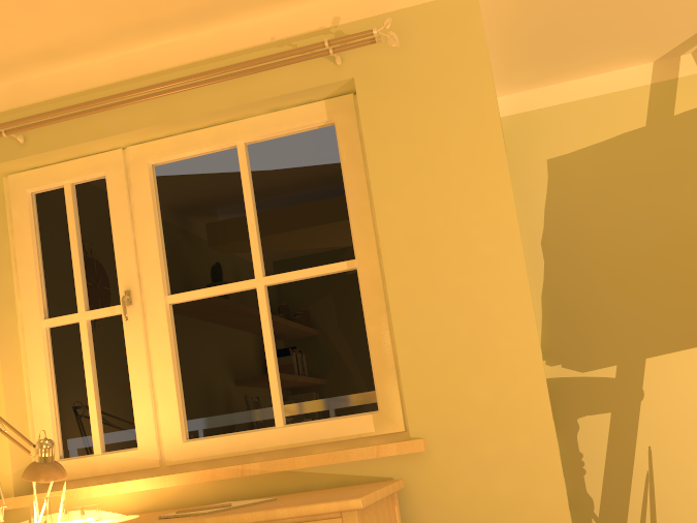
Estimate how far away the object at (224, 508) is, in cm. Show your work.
Edges: (158, 517), (276, 499)
Real size ≈ 35.7 cm
Apparent size = √((276 − 158)² + (517 − 499)²) = 119 px
Focal length ≈ 920 px
Depth = focal length × real size ÷ apparent size = 920 × 35.7 ÷ 119 = 276.0 cm
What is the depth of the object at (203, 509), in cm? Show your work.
Edges: (174, 515), (232, 505)
Real size ≈ 17.4 cm
Apparent size = √((232 − 174)² + (515 − 505)²) = 59 px
Depth = focal length × real size ÷ apparent size = 920 × 17.4 ÷ 59 = 271.3 cm
